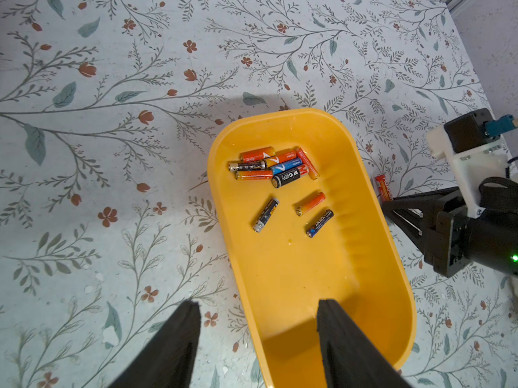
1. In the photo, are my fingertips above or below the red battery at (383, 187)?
below
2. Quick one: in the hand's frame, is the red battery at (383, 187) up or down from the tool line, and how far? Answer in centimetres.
down: 5.9
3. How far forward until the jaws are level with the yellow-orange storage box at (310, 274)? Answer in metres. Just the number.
0.125
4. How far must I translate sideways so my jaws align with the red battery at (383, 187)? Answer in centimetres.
right: 16.6
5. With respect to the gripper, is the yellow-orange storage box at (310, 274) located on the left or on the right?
right
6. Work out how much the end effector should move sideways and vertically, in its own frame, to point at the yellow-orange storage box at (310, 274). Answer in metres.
right: 0.052; down: 0.115
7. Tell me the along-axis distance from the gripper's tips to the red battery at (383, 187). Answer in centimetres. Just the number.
21.8
